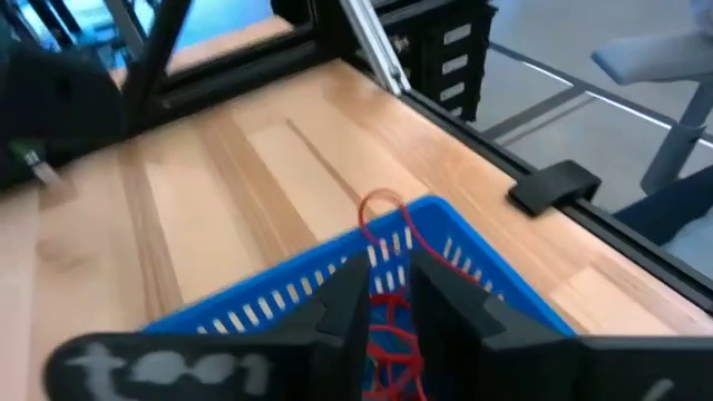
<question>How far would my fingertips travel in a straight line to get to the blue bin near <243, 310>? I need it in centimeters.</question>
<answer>8.9 cm.</answer>
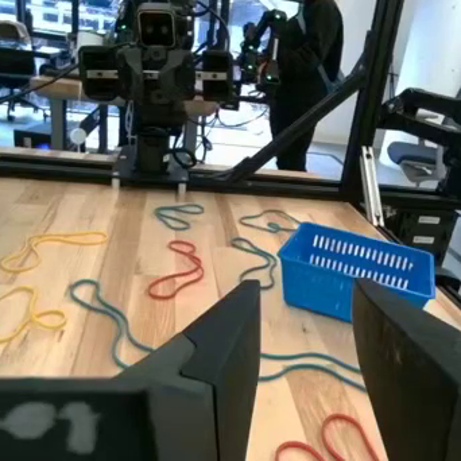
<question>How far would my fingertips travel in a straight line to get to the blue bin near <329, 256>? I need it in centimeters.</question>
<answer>42.3 cm.</answer>
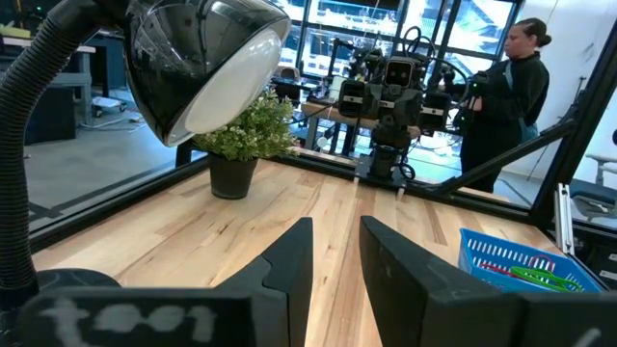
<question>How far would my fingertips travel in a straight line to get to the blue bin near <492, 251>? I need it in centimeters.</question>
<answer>44.6 cm.</answer>
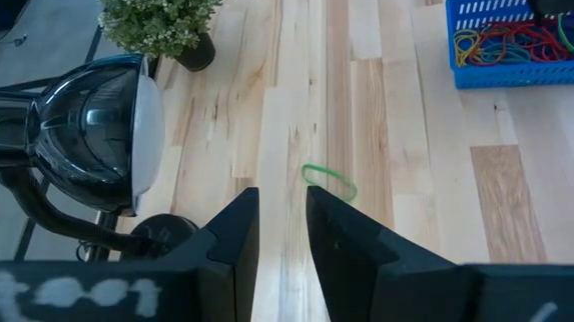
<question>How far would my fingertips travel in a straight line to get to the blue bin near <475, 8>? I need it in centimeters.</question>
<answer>43.8 cm.</answer>
